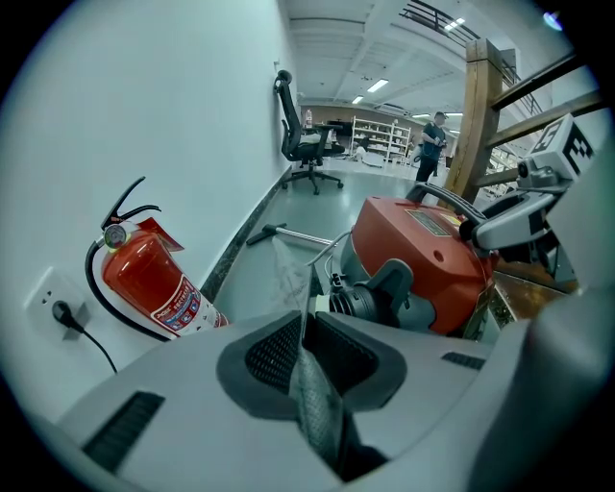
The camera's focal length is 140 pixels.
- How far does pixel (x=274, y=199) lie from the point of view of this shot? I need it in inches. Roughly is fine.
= 51
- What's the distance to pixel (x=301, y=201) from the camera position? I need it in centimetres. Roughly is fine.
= 128
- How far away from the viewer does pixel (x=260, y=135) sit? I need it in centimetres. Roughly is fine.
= 88
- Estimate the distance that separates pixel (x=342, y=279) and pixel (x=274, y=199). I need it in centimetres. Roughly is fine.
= 123
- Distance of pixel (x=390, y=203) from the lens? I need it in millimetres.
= 178
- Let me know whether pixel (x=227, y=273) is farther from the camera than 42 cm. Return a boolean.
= true
